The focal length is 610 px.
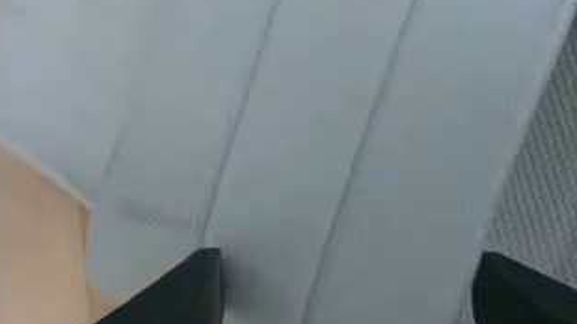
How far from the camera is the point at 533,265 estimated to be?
116 mm

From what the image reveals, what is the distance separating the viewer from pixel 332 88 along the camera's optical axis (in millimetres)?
95

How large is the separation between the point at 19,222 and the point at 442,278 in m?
0.174

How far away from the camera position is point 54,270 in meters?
0.200

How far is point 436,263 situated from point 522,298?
0.050 ft

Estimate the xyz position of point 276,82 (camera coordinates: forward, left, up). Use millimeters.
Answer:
(98, 2, 13)

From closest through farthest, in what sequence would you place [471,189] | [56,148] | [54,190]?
[471,189], [56,148], [54,190]

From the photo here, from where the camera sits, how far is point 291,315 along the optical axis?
9.9cm

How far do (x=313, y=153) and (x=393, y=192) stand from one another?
0.014 metres

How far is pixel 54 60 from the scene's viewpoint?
0.181 m

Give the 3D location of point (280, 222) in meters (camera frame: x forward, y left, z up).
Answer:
(0.098, 0.001, -0.010)

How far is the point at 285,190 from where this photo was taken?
0.318 feet

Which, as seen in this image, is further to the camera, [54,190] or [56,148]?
[54,190]

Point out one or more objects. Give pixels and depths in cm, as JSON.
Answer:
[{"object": "strap", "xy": [328, 310], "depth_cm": 9.5}]

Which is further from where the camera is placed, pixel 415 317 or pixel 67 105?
pixel 67 105

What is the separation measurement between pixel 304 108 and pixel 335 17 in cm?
1.5

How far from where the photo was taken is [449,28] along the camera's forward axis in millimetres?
90

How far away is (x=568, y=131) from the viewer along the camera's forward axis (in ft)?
0.377
